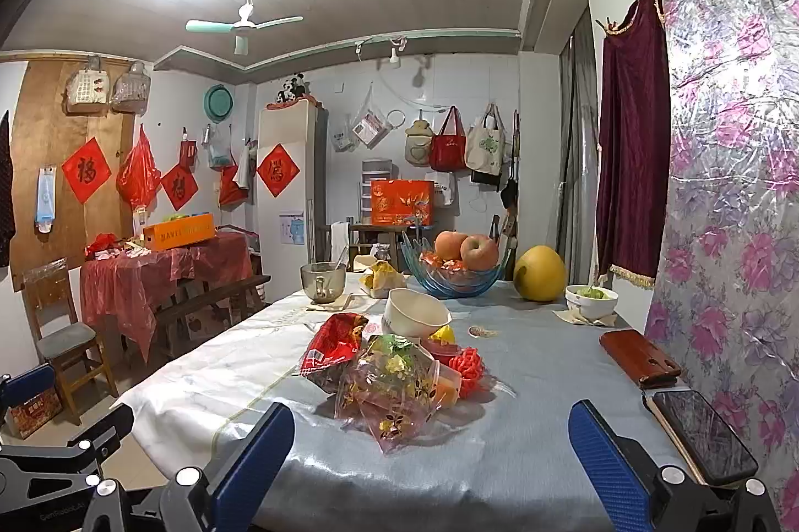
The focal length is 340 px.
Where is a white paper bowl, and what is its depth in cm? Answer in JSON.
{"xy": [411, 314], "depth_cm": 43.5}
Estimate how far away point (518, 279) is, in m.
0.768
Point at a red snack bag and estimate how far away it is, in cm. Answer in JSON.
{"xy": [336, 347], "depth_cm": 38.9}
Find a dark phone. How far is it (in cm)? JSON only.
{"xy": [705, 434], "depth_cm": 26.1}
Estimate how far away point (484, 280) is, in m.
0.749
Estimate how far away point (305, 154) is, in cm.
230.4
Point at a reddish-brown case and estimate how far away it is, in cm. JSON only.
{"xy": [637, 357], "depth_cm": 43.5}
